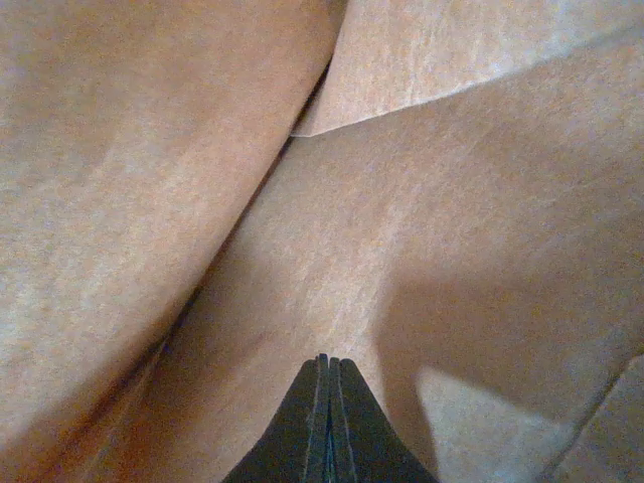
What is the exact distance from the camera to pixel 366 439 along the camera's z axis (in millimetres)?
58

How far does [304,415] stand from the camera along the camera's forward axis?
2.58 inches

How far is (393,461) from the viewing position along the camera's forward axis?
0.052 meters

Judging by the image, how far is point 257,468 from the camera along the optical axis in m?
0.052
